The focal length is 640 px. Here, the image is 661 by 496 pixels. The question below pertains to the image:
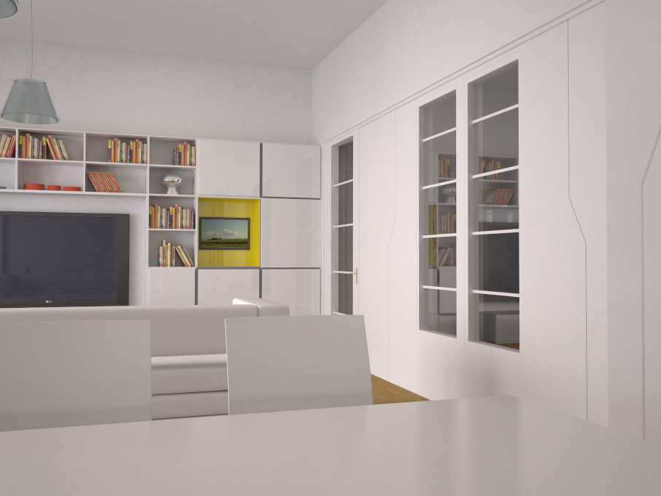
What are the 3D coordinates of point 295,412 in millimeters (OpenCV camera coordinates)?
(-89, 423, 1659)

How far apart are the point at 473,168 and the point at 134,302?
438 centimetres

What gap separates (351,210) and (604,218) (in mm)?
4516

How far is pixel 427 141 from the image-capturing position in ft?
17.4

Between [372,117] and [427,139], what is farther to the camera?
[372,117]

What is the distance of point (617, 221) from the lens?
10.0 ft

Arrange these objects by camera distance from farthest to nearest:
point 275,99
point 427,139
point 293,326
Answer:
1. point 275,99
2. point 427,139
3. point 293,326

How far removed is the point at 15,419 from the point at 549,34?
11.2 ft

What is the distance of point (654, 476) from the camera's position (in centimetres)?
119

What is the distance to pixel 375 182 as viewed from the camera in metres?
6.18

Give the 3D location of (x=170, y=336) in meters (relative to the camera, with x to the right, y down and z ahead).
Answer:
(-0.86, 0.47, 3.43)

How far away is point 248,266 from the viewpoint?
7456 mm

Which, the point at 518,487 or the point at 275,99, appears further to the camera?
the point at 275,99

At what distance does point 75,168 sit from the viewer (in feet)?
23.3

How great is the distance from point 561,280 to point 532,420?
2.23m

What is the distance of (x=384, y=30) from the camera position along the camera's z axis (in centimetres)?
601

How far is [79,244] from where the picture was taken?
7045 mm

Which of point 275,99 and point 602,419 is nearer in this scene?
point 602,419

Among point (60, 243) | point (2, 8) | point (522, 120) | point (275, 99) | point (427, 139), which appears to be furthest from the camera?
point (275, 99)

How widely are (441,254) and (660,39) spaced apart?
2489 mm

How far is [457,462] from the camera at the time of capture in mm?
1258

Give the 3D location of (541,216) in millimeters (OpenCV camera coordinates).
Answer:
(1245, -185, 3834)

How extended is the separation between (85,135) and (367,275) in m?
3.40
